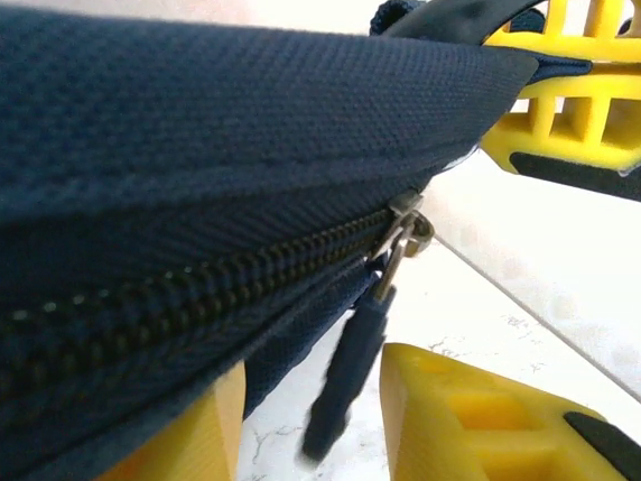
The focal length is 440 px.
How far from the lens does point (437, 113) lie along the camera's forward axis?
0.246 ft

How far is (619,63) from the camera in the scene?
0.091 meters

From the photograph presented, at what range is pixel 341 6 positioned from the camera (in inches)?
19.88

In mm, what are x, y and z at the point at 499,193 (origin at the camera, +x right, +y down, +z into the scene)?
(204, -54, 505)

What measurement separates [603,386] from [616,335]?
6.9cm

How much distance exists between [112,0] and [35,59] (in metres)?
0.415

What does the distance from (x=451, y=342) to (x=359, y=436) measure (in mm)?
138

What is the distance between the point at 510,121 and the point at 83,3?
39.1cm

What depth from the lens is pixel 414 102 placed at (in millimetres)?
69

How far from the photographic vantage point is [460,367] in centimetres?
8.0

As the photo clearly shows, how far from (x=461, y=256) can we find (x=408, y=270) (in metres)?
0.125

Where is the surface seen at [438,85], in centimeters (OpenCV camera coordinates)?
(2.0, -2.6, 7.2)

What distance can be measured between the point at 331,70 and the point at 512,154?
0.072 meters

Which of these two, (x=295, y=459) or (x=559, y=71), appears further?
(x=295, y=459)

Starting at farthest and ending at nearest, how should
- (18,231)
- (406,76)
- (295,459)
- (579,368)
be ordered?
1. (579,368)
2. (295,459)
3. (406,76)
4. (18,231)

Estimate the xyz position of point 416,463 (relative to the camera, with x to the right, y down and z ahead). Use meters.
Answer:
(0.015, 0.034, 0.068)

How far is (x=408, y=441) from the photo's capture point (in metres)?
0.072

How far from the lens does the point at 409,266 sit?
448mm

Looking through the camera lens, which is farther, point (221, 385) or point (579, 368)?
point (579, 368)

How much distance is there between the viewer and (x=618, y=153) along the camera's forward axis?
9.5 centimetres

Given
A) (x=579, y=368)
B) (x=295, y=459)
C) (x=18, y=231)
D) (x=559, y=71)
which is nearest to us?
(x=18, y=231)

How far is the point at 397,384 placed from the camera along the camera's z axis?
0.263ft

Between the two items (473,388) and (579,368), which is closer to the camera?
(473,388)
